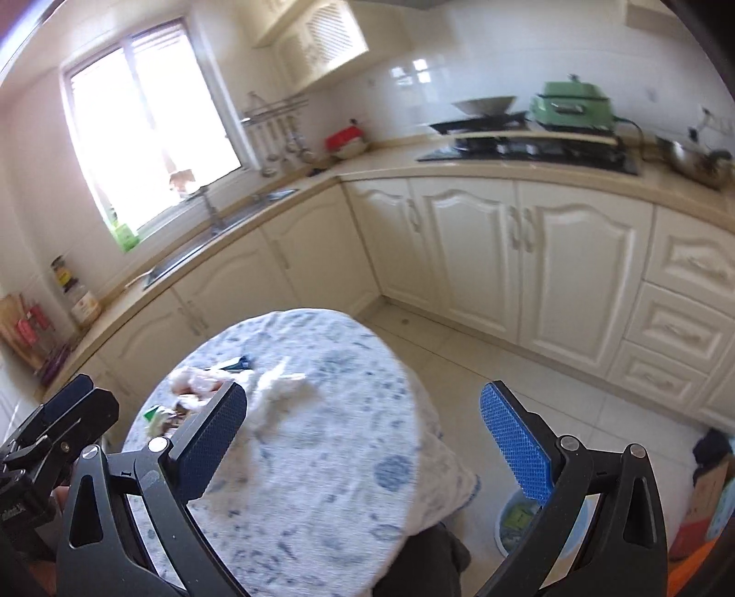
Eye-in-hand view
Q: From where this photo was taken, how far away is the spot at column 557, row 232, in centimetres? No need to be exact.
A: Approx. 59 centimetres
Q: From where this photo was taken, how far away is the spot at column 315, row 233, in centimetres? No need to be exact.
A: Approx. 114 centimetres
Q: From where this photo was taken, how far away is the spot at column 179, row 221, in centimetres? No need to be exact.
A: Approx. 119 centimetres
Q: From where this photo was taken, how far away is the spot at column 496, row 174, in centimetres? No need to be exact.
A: Approx. 63 centimetres
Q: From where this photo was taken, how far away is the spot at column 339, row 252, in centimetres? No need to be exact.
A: Approx. 124 centimetres
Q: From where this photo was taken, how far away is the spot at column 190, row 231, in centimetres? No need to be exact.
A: Approx. 123 centimetres
